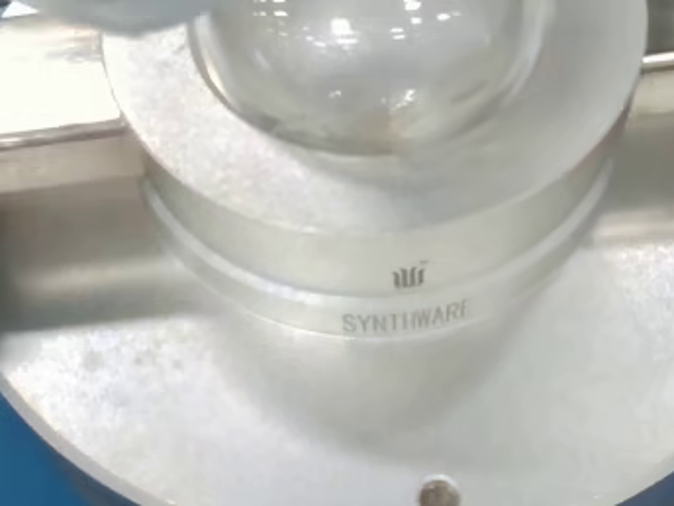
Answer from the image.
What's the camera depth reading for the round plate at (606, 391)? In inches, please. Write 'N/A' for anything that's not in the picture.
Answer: 6.8 inches
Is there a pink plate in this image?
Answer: no
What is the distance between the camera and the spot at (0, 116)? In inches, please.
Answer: 6.9 inches
